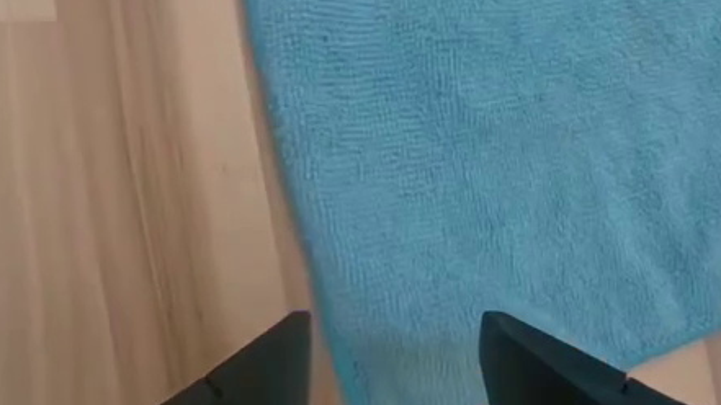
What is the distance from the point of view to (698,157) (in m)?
0.176

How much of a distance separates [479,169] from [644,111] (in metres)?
0.063

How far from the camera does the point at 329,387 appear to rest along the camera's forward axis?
0.136 metres

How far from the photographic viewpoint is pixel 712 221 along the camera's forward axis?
0.175 m

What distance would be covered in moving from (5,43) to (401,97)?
100 mm

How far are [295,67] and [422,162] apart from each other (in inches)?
1.70

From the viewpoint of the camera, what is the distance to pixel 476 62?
15.9 cm

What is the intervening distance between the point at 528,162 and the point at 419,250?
0.143ft

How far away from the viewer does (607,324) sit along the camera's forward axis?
15.9 cm

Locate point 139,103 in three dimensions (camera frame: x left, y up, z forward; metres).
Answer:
(0.055, 0.025, 0.133)

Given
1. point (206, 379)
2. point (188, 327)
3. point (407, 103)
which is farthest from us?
point (407, 103)

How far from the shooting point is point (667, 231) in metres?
0.169

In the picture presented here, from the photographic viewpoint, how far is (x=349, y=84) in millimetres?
148

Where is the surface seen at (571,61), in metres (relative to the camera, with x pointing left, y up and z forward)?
(-0.065, 0.043, 0.168)

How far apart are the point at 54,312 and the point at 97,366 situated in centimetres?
1.6

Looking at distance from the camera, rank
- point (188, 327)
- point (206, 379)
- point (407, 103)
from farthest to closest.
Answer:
point (407, 103) → point (188, 327) → point (206, 379)

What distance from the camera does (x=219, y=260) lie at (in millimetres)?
133

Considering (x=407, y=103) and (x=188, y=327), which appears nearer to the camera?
(x=188, y=327)

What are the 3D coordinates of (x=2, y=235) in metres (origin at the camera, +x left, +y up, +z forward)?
(0.083, -0.008, 0.120)

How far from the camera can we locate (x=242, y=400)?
6.5 cm

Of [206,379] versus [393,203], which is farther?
[393,203]

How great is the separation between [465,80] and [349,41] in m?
0.035
